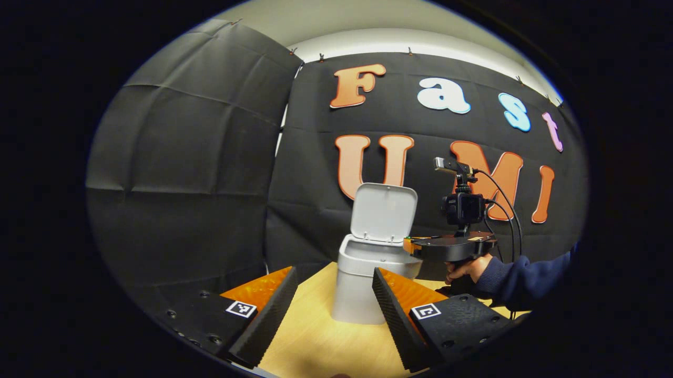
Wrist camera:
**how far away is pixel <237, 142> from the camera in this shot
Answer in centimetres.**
It's 61.1 centimetres away.

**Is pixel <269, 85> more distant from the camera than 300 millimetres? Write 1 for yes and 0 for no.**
1

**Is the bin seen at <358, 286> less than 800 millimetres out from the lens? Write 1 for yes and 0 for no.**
1

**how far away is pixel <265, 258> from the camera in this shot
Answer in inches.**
33.4 inches from the camera.

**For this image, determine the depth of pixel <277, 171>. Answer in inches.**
Depth: 33.3 inches.

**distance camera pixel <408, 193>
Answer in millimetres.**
Its depth is about 547 millimetres.

